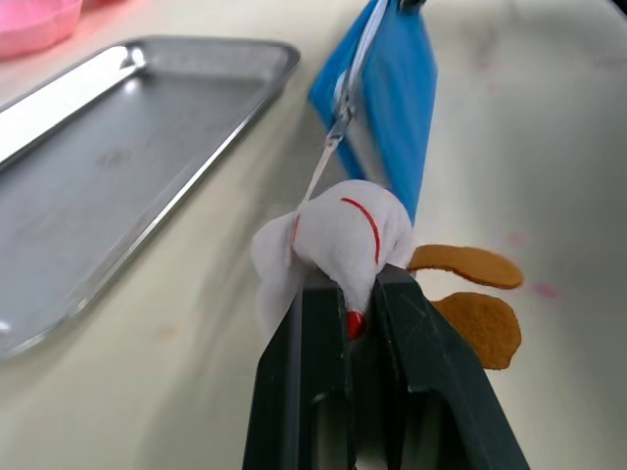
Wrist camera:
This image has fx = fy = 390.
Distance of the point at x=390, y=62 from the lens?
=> The point at x=390, y=62 sits about 7.2 inches away.
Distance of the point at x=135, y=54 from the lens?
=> The point at x=135, y=54 sits about 15.0 inches away.
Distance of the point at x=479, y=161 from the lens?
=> The point at x=479, y=161 sits about 9.1 inches away.
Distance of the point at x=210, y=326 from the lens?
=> The point at x=210, y=326 sits about 7.0 inches away.
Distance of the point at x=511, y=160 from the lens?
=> The point at x=511, y=160 sits about 9.0 inches away.
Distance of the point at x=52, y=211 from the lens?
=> The point at x=52, y=211 sits about 10.3 inches away.
